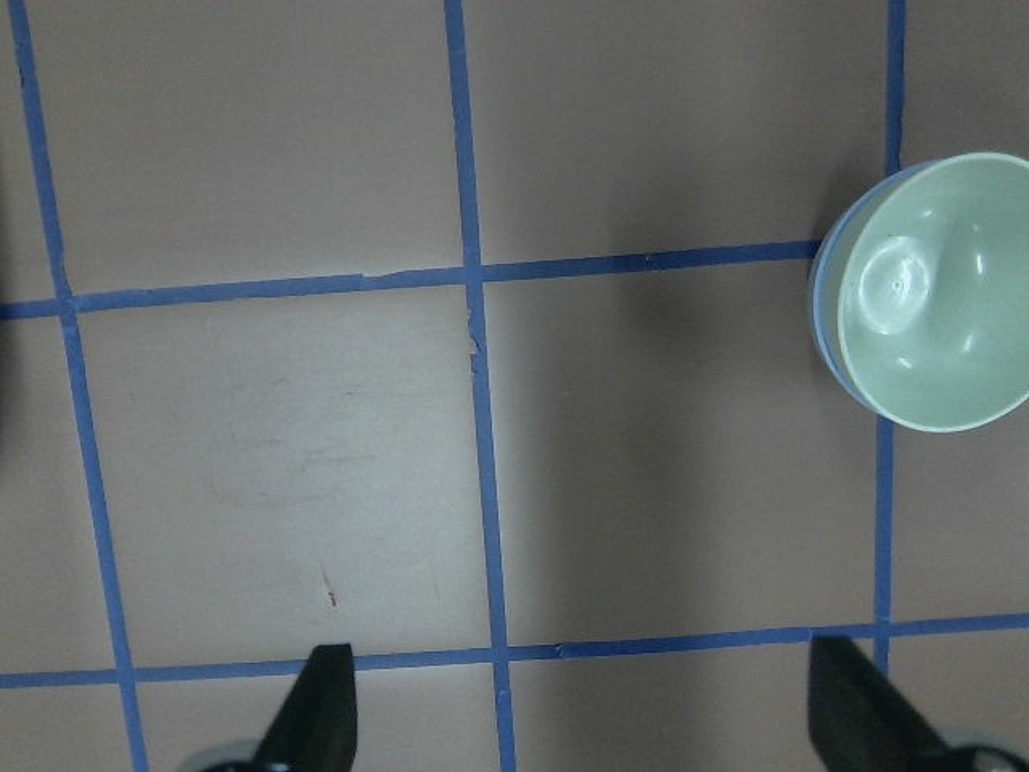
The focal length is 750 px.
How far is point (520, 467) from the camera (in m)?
0.454
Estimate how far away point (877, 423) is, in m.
0.449
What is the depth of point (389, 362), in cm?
44.3
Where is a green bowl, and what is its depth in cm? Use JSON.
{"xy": [941, 288], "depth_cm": 42.6}
